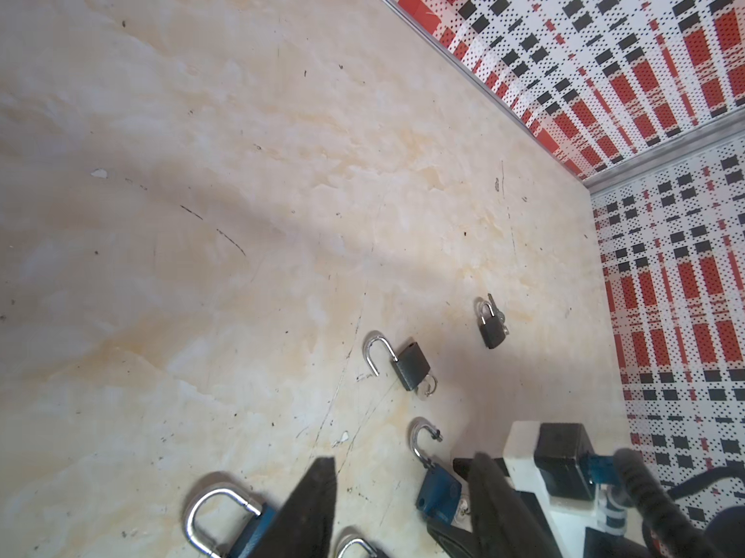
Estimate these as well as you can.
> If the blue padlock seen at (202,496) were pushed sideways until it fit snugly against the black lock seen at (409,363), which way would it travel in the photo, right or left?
right
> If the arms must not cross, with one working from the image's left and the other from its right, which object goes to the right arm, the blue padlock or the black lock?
the black lock
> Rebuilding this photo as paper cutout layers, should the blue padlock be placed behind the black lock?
no
